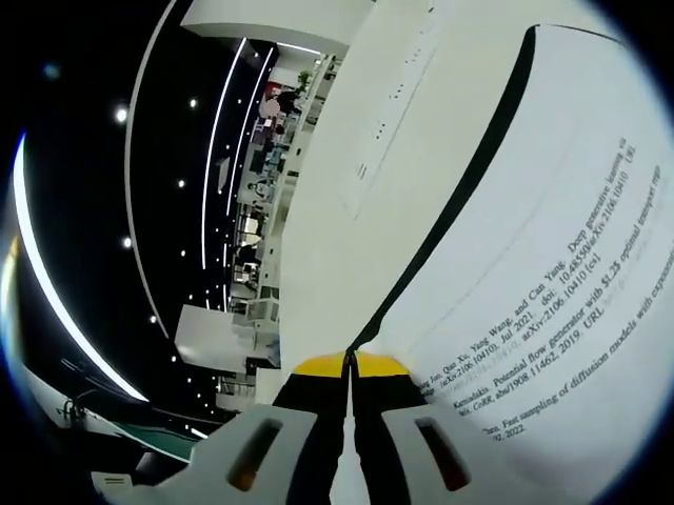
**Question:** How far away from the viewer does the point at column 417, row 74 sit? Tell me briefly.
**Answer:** Looks like 14cm.

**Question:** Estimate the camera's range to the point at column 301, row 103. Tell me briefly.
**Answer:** Around 225cm.

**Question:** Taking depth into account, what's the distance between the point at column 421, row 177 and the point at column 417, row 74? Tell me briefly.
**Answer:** Just about 11cm.

